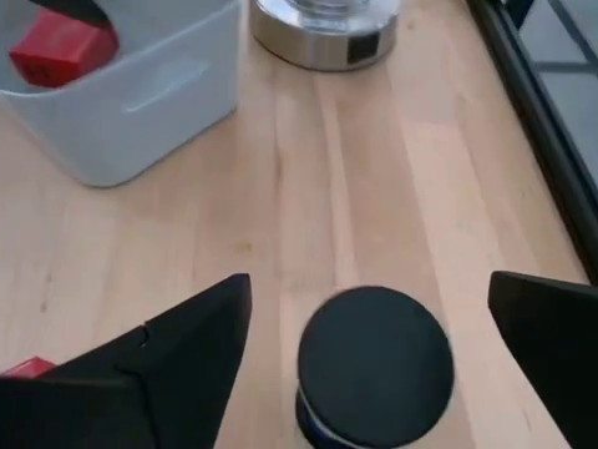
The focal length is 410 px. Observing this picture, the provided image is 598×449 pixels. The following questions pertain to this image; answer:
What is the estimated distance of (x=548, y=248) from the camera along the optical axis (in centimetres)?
24.7

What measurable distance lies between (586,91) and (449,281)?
187.6 centimetres

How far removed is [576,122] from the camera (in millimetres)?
1506

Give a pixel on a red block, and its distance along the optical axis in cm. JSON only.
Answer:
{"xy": [60, 49], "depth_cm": 28.5}

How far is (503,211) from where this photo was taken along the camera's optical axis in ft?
0.859

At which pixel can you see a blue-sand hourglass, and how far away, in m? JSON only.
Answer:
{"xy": [375, 366], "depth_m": 0.117}

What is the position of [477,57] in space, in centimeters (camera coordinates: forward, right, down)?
(34.6, 15.9, -14.8)

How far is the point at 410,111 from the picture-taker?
30.8cm

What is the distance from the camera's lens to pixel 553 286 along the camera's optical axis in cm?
7.9

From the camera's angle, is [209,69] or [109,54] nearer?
[209,69]

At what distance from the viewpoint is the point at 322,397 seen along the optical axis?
11.3 cm

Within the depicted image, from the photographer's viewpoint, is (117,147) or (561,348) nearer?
(561,348)

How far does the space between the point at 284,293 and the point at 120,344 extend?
0.162m

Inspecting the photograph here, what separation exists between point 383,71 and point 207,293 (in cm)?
29.1

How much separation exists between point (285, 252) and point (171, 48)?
0.413 ft

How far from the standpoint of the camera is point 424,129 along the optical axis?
0.299 metres

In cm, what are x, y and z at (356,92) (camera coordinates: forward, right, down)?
(31.7, 4.6, -10.4)

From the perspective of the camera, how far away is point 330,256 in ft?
0.797

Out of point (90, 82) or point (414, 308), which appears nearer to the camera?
point (414, 308)
